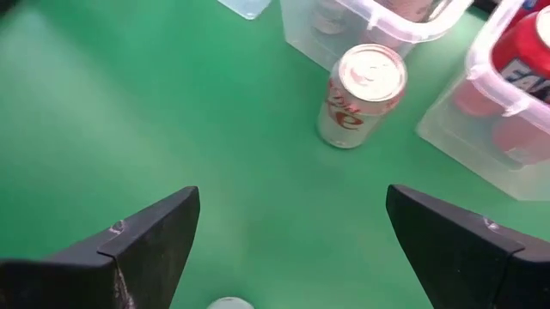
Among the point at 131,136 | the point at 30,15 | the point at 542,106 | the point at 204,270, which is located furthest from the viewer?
the point at 30,15

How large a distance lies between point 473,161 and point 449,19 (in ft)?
0.617

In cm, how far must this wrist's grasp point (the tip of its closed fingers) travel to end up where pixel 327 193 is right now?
22.3

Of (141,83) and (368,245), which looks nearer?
(368,245)

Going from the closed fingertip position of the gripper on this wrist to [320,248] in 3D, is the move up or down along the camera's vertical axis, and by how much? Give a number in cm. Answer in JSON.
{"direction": "down", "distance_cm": 8.6}

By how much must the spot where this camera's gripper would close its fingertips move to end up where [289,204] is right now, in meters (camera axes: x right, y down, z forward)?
(0.007, 0.040, 0.213)

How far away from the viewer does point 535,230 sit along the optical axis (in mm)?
308

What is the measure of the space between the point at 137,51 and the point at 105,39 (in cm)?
5.5

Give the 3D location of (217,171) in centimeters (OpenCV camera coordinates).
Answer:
(-6.7, 2.0, 33.5)

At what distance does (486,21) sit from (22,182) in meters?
0.642

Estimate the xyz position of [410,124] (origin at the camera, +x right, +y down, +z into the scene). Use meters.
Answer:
(0.170, -0.038, 0.345)

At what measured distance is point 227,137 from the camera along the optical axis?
0.346 meters

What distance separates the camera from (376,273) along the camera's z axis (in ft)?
0.984

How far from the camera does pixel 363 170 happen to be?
331mm

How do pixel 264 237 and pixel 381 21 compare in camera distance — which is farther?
pixel 264 237

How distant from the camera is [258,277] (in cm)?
30.2

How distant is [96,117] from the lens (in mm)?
357

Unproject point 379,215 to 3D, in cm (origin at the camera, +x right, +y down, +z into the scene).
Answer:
(12.1, 7.0, 31.6)

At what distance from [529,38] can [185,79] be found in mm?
365

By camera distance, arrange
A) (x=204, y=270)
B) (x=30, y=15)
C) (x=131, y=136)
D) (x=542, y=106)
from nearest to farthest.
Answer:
(x=542, y=106), (x=204, y=270), (x=131, y=136), (x=30, y=15)

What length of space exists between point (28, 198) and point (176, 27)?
28.8cm

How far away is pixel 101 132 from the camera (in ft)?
1.152

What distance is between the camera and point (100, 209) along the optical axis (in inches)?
12.81

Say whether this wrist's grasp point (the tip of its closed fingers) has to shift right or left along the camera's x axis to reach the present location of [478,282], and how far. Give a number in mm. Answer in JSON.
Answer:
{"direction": "right", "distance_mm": 39}

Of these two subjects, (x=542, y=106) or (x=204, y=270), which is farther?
(x=204, y=270)

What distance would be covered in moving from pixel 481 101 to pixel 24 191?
0.511m

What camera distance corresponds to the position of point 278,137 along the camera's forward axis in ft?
1.130
